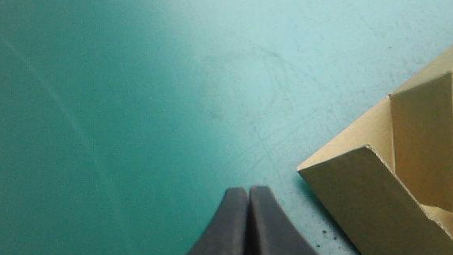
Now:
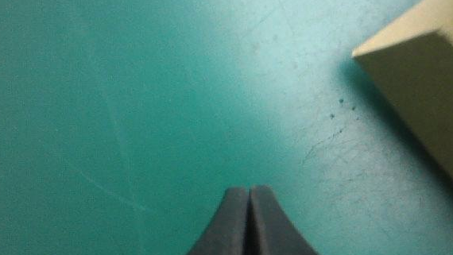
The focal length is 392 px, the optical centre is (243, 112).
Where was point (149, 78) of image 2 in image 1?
[164, 219]
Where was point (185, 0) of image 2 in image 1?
[192, 154]
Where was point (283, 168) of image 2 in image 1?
out of view
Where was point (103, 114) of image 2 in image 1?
[125, 254]
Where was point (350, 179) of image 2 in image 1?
out of view
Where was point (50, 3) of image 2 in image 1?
[86, 163]
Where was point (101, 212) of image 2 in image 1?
out of view
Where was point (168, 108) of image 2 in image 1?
[180, 245]
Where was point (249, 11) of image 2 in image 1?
[243, 159]
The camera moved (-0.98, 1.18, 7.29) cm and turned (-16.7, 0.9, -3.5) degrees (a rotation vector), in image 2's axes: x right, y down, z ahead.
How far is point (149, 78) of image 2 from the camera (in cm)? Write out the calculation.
Match in image 1: (164, 219)
Lens distortion: small
Corrected for the turn = (164, 219) rotated by (16.7, -0.9, 3.5) degrees = (158, 97)
Disparity in y = 97 - 78 = 19 px
Pixels from centre = 97 - 112 = -15 px
Depth = (focal length · move down - pixels from centre · move ahead) / disparity = (392 · 1.18 - (-15) · 7.29) / 19 = (462.56 - (-109.35)) / 19 = 571.91 / 19 = 30.1 cm
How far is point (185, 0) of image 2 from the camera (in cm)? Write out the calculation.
Match in image 1: (192, 154)
Lens distortion: small
Corrected for the turn = (192, 154) rotated by (16.7, -0.9, 3.5) degrees = (186, 35)
Disparity in y = 35 - 0 = 35 px
Pixels from centre = 35 - 112 = -77 px
Depth = (focal length · move down - pixels from centre · move ahead) / disparity = (392 · 1.18 - (-77) · 7.29) / 35 = (462.56 - (-561.33)) / 35 = 1023.89 / 35 = 29.3 cm
